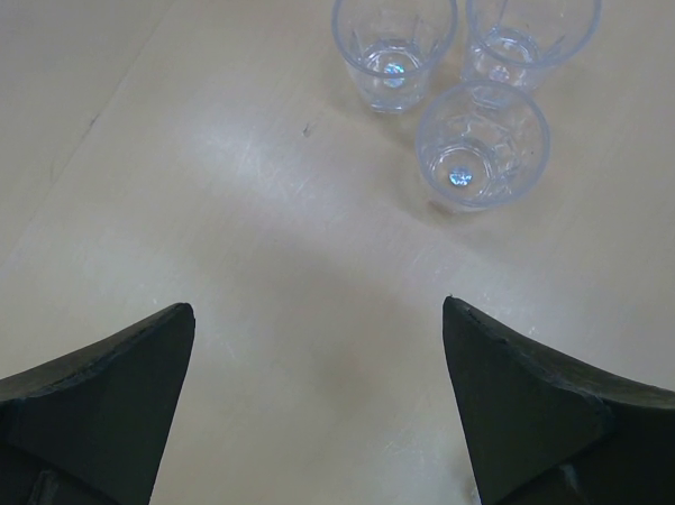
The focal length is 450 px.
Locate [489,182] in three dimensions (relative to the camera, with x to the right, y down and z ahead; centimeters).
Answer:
(9.6, -4.4, 28.1)

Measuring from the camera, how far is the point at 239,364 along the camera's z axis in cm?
29.0

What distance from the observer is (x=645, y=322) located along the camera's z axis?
26.6 centimetres

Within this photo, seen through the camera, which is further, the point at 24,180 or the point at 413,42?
the point at 24,180

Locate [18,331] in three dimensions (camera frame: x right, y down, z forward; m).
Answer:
(-0.226, 0.056, 0.308)

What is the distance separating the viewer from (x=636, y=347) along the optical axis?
0.266 m

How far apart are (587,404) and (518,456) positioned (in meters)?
0.031

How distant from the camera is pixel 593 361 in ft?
0.878

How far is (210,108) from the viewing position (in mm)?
306

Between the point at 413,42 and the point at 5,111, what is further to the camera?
the point at 5,111

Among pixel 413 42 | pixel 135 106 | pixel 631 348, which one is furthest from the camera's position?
pixel 135 106

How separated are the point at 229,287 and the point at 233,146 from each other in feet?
0.316

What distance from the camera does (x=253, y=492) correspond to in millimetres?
282

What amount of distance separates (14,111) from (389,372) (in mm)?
329

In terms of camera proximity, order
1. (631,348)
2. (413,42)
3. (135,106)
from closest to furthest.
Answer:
(631,348) → (413,42) → (135,106)

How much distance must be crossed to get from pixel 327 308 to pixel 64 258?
19.0 cm

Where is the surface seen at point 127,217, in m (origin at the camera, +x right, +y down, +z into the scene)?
(-0.146, -0.025, 0.306)

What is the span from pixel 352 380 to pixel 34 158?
0.277 m

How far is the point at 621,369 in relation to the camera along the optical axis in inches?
10.46

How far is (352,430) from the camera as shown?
279mm

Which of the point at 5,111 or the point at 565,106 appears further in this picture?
the point at 5,111

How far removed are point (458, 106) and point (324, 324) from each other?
0.162m

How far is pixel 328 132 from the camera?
29.6 cm
